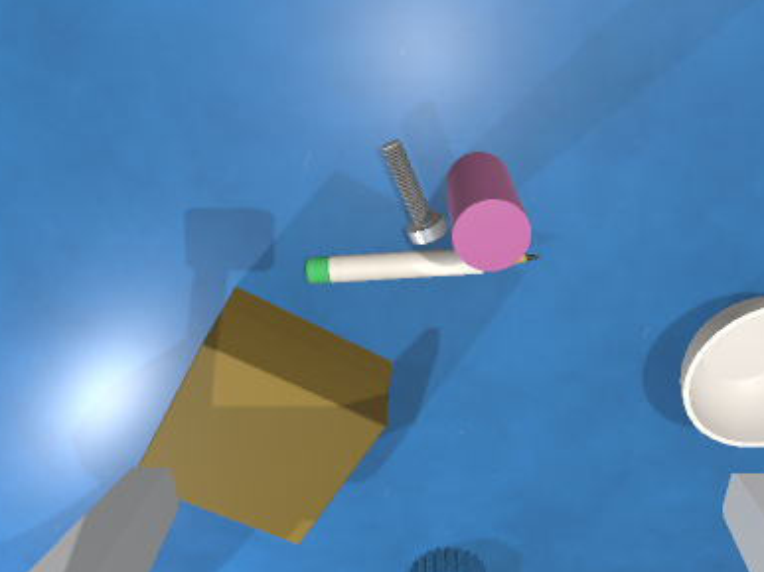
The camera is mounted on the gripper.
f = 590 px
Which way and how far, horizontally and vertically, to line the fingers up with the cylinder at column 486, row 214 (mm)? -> 15 right, 8 up
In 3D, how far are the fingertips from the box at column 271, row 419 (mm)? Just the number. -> 188
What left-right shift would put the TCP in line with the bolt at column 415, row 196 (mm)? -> 14 left
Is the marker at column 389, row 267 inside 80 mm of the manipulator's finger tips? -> No.
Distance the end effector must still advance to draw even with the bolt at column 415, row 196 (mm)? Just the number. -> 177
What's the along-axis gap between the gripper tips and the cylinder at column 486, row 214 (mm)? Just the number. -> 128
